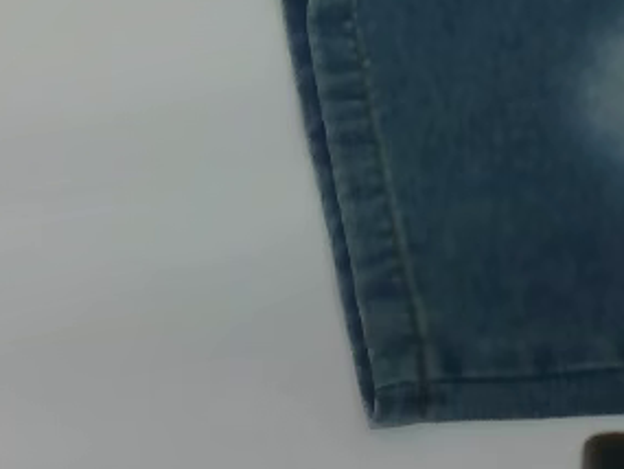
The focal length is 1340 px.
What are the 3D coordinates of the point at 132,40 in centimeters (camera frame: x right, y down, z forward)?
(-6.6, -7.1, 49.9)

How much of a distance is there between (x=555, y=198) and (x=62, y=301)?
0.543 feet

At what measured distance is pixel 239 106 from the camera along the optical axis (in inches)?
18.88

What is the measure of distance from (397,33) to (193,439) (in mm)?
166

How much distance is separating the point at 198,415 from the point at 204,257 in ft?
0.19

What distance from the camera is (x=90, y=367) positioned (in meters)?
0.43

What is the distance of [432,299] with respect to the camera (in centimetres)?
42.8

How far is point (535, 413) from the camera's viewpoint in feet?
1.33

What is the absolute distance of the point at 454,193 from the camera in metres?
0.45

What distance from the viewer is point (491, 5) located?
19.08 inches

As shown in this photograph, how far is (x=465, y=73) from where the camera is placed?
0.47 m

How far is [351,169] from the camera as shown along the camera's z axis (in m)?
0.46

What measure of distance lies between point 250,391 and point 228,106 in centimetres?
11.2

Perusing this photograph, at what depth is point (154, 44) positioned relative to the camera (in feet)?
1.63

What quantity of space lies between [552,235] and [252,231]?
0.329ft

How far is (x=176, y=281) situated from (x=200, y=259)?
0.01 meters

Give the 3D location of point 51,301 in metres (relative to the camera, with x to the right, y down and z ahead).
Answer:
(-0.085, 0.022, 0.447)

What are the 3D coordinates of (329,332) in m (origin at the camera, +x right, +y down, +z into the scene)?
(0.006, 0.031, 0.430)
